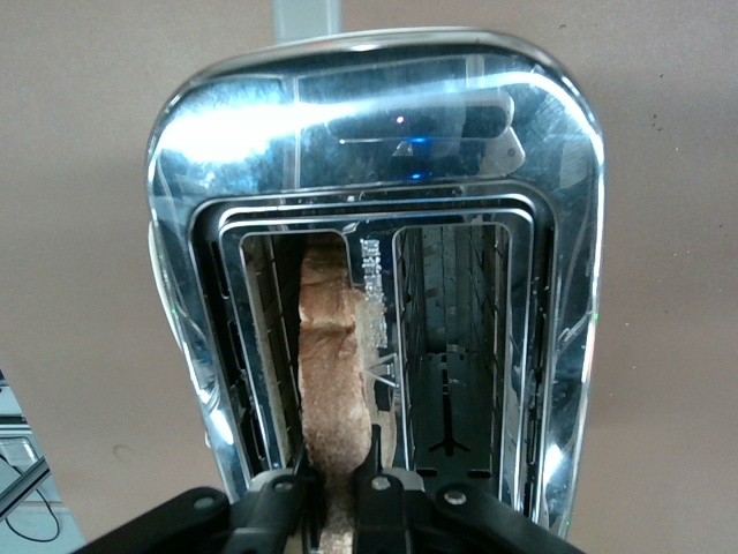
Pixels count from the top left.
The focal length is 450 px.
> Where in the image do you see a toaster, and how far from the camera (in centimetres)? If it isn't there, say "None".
185,231, 14.8 centimeters
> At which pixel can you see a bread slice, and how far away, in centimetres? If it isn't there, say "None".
334,369, 12.9 centimeters
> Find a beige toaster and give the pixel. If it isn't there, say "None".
None
